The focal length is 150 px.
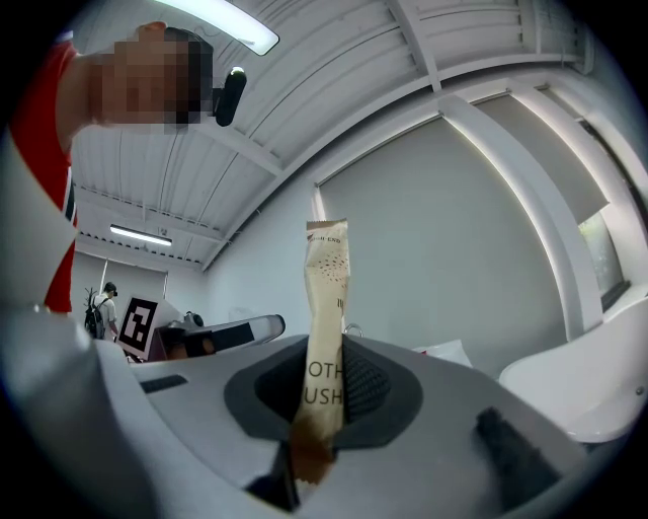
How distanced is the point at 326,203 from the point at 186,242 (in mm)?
3258

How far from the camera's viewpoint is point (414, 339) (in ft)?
2.822

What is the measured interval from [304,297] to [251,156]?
1.587 m

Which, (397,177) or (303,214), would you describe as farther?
(303,214)

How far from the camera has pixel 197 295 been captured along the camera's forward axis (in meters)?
3.341

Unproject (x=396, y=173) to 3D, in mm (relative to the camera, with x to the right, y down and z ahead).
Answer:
(623, -756, 1178)

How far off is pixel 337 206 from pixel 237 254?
1.931 meters

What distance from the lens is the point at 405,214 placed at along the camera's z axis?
108.0 centimetres

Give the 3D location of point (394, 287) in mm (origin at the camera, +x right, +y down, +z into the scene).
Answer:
(488, 199, 1027)

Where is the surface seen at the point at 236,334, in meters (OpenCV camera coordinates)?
(-0.087, 0.073, 0.129)

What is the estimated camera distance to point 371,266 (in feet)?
3.830

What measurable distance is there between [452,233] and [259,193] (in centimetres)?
217.0

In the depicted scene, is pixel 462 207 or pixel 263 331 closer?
pixel 263 331

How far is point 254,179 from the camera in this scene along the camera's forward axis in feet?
6.030

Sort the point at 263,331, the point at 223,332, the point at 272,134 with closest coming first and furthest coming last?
the point at 223,332, the point at 263,331, the point at 272,134

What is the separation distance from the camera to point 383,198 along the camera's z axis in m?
1.217

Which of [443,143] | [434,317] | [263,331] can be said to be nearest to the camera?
[263,331]

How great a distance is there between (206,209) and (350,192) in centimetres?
229.2

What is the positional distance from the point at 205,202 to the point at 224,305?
180.9 cm

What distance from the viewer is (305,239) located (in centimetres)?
143.1

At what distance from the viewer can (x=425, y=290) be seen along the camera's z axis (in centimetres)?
89.6

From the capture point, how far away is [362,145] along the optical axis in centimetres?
132.9
